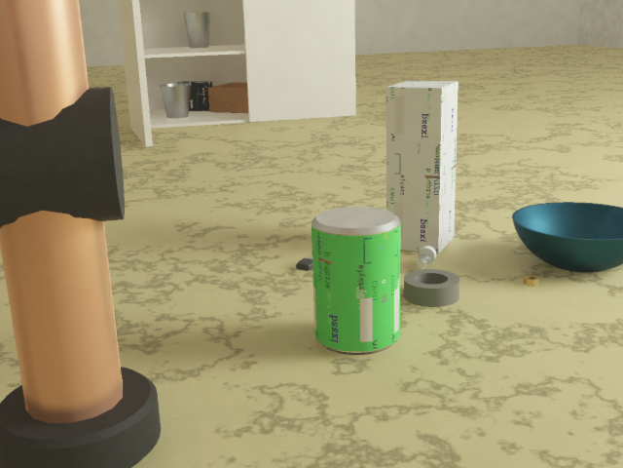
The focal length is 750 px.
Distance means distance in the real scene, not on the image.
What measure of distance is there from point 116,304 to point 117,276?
0.085 metres

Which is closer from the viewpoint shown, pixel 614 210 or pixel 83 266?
pixel 83 266

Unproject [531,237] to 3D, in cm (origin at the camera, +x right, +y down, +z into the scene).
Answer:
(23.0, 0.4, 78.5)

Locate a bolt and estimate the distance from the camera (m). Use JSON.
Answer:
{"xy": [425, 256], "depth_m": 0.819}

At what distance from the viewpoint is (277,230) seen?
979 millimetres

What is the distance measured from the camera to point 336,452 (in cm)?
49.1

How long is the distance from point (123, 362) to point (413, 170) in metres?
0.396

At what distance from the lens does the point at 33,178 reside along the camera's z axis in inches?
16.38

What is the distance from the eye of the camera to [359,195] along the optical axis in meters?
1.144

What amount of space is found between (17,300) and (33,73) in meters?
0.137

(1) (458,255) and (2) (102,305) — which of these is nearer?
(2) (102,305)

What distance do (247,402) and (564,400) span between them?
23.1 cm

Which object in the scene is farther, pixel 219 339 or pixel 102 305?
pixel 219 339

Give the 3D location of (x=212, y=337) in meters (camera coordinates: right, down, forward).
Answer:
(-0.088, 0.092, 0.668)

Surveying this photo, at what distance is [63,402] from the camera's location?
0.466m

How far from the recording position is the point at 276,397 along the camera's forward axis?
0.563 m

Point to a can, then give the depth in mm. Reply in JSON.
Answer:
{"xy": [356, 279], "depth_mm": 603}

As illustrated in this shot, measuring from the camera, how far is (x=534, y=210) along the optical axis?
2.866ft

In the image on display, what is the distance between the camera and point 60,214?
0.435 meters

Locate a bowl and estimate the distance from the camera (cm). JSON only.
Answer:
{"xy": [572, 226], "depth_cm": 87.7}
